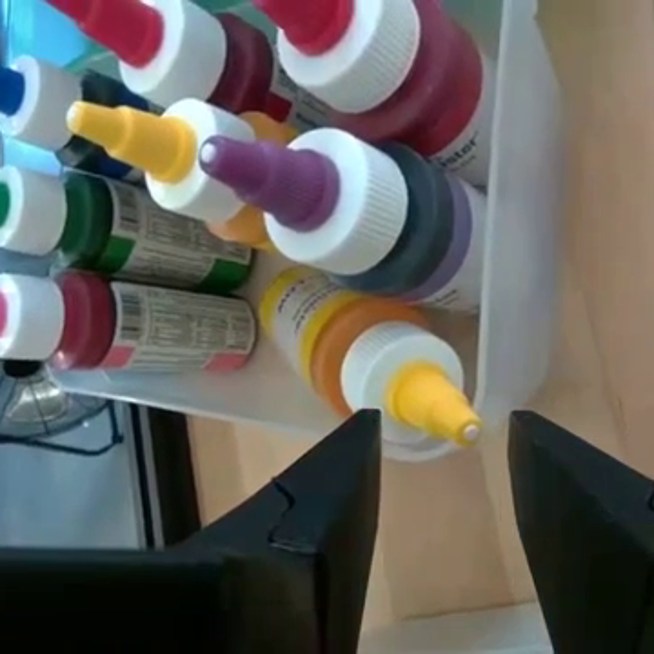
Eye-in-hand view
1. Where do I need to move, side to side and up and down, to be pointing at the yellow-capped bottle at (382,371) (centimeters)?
Adjust 1.2 cm to the left and 0.1 cm up.
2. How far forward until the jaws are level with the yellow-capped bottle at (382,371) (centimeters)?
2.8 cm in the pointing direction.
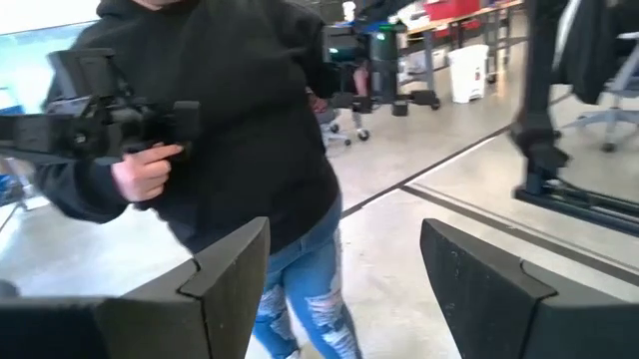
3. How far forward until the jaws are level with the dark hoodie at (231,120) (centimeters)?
41.2 cm in the pointing direction.
